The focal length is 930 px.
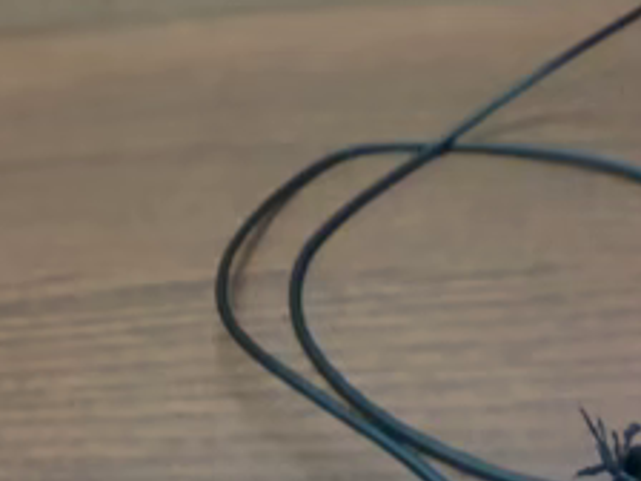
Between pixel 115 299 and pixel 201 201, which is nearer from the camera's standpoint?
pixel 115 299

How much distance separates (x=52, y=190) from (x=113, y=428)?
0.538ft

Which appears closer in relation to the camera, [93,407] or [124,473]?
[124,473]

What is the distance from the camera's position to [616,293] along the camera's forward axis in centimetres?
37.6

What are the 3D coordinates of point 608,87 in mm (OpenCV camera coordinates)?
(143, -79, 496)

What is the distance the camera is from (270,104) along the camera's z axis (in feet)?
1.657

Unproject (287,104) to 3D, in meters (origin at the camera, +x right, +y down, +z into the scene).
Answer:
(-0.019, -0.074, 0.504)

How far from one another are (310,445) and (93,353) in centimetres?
9.5

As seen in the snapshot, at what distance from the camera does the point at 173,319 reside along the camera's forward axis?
37.6 cm

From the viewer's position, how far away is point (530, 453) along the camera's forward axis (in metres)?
0.319

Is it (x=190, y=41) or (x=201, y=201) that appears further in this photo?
(x=190, y=41)

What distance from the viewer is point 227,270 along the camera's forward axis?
1.218ft

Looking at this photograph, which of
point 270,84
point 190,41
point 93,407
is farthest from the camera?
point 190,41

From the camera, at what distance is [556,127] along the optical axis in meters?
0.467

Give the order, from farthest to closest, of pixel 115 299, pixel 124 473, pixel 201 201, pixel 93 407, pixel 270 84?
pixel 270 84
pixel 201 201
pixel 115 299
pixel 93 407
pixel 124 473

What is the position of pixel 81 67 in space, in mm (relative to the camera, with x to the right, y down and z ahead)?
(-148, -107, 555)

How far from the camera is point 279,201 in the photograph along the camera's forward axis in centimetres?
43.5

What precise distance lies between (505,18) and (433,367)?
286mm

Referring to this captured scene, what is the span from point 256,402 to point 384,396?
1.77 inches

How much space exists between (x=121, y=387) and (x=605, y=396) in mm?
168

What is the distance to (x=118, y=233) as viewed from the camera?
42.3cm

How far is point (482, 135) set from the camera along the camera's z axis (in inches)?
18.42

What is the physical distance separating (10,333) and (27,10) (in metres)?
0.310
